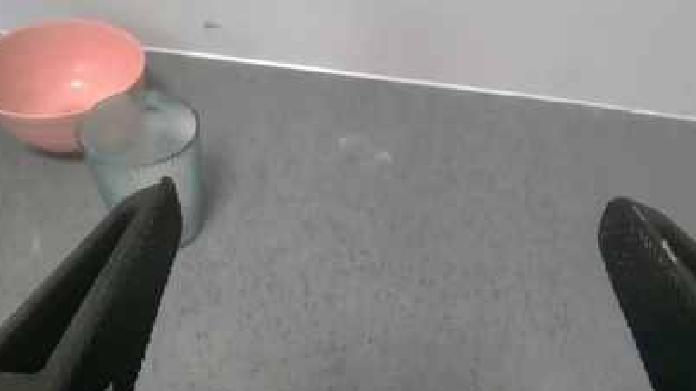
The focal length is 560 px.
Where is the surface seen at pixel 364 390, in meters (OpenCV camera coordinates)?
(0.012, 0.139, 0.392)

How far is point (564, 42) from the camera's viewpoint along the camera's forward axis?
61.5 centimetres

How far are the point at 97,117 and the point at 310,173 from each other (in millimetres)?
201

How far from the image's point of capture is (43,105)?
0.54 meters

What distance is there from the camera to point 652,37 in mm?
605

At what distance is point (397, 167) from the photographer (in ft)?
1.82

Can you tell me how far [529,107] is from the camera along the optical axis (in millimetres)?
649

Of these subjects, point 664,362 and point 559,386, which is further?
point 559,386

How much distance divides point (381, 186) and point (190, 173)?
7.55 inches

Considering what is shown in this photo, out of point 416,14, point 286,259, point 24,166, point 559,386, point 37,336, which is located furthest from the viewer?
point 416,14

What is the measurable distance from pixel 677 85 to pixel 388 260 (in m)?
0.42

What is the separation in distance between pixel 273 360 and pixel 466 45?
40.6 centimetres

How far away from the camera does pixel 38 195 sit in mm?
488

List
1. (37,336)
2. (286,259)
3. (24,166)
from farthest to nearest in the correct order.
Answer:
(24,166), (286,259), (37,336)

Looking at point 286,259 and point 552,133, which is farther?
point 552,133

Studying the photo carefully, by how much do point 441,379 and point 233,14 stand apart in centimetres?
44.0

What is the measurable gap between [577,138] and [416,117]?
17.9 centimetres

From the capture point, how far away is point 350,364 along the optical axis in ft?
1.33

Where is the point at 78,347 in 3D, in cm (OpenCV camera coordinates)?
(-3.7, 2.1, 7.5)

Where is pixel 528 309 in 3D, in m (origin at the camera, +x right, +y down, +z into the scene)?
(0.148, 0.094, 0.455)

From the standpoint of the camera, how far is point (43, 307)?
8.1cm

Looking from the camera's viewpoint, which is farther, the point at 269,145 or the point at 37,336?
the point at 269,145

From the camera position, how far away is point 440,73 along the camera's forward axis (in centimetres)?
65.2
